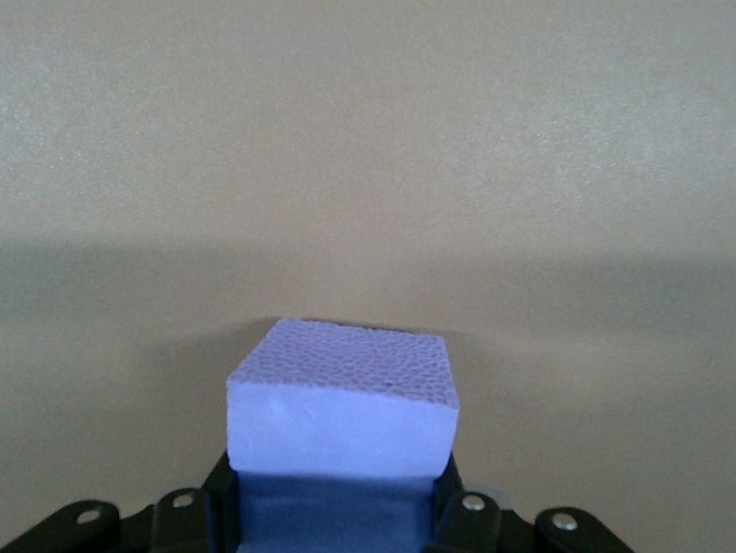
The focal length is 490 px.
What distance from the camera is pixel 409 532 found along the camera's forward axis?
13.2 centimetres

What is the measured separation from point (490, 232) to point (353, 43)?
0.281ft

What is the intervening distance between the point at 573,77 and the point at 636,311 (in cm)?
9.6

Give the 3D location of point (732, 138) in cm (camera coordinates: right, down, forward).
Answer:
(14.3, -5.4, 19.0)

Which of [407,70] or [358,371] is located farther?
[407,70]

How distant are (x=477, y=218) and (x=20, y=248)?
0.560 ft

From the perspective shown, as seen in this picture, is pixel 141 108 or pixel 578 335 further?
pixel 578 335

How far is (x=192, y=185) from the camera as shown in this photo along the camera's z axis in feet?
0.59

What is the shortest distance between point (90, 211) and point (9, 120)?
0.133 ft

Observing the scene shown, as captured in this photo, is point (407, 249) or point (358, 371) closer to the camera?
point (358, 371)

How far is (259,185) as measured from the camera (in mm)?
183

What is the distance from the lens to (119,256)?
0.18 m

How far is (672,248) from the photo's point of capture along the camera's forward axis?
19.5 cm

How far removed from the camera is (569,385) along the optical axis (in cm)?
20.0

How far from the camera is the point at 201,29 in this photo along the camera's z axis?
0.572 feet

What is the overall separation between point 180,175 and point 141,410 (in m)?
0.09

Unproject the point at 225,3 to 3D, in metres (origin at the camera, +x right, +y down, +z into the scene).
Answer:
(-0.050, -0.096, 0.174)

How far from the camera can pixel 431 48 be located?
0.18 metres

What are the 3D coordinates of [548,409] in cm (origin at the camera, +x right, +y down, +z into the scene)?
(7.5, 5.5, 20.1)

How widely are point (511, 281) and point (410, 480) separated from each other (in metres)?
0.09

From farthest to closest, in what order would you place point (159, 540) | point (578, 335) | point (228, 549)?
point (578, 335) > point (228, 549) > point (159, 540)

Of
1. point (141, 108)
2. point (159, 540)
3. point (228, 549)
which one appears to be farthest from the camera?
point (141, 108)

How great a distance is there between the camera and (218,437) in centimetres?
19.5
